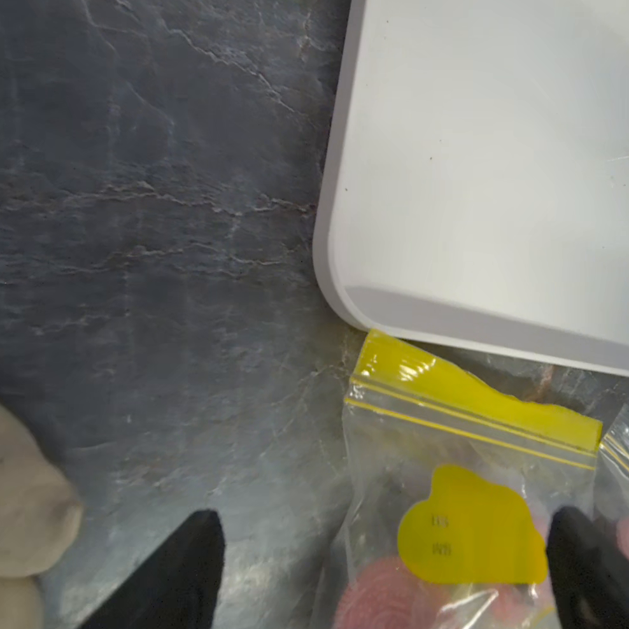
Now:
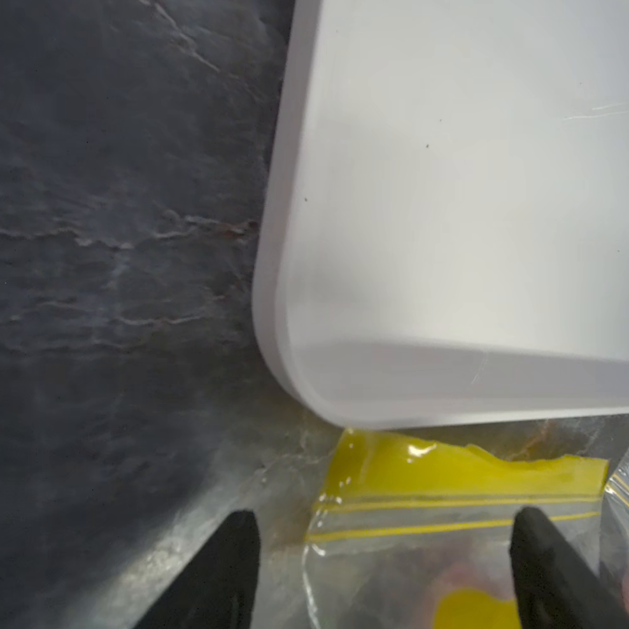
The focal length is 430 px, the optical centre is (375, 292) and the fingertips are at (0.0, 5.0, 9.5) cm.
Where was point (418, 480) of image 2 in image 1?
[426, 386]
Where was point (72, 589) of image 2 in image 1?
[200, 424]
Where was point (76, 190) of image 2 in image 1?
[213, 179]
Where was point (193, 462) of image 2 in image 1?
[272, 357]
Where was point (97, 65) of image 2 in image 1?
[227, 109]
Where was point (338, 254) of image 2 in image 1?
[368, 228]
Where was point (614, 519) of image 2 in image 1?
[609, 476]
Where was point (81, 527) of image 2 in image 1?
[207, 385]
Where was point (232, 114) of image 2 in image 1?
[301, 137]
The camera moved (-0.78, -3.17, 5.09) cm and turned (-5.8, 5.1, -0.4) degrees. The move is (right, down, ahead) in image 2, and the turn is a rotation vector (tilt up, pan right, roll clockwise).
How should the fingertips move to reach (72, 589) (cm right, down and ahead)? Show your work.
Same point in image 1: (200, 424)
Lens distortion: small
With the camera's turn undone = (200, 424) rotated by (5.8, -5.1, 0.4) degrees = (158, 381)
Parallax in y = 381 - 589 = -208 px
Pixels from centre = 381 - 292 = 89 px
Depth = (focal length * move down - pixels from centre * move ahead) / parallax = (430 * (-3.17) - 89 * 5.09) / (-208) = (-1363.1 - 453.01) / (-208) = -1816.11 / (-208) = 8.7 cm
Right of the camera: about -6.2 cm
Down from the camera: about 5.6 cm
Offset = (right, down, depth) - fingertips = (-6.2, 5.6, 8.7) - (0.0, 5.0, 9.5) = (-6.2, 0.6, -0.8) cm
Is that point where the fingertips would close? no
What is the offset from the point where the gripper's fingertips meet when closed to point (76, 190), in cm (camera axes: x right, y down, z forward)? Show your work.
Same point in image 1: (213, 179)
Lens distortion: small
With the camera's turn undone = (213, 179) rotated by (5.8, -5.1, 0.4) degrees = (162, 124)
Parallax in x = 162 - 76 = 86 px
Pixels from centre = 162 - 375 = -213 px
Depth = (focal length * move right - pixels from centre * move ahead) / parallax = (430 * (-0.78) - (-213) * 5.09) / 86 = (-335.4 - (-1084.17)) / 86 = 748.77 / 86 = 8.7 cm
Right of the camera: about -6.1 cm
Down from the camera: about -1.9 cm
Offset = (right, down, depth) - fingertips = (-6.1, -1.9, 8.7) - (0.0, 5.0, 9.5) = (-6.1, -6.9, -0.8) cm
Is that point where the fingertips would close? no
